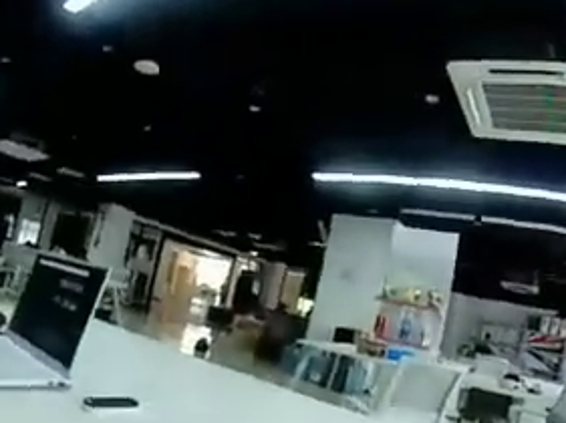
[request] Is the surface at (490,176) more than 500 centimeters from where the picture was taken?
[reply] no
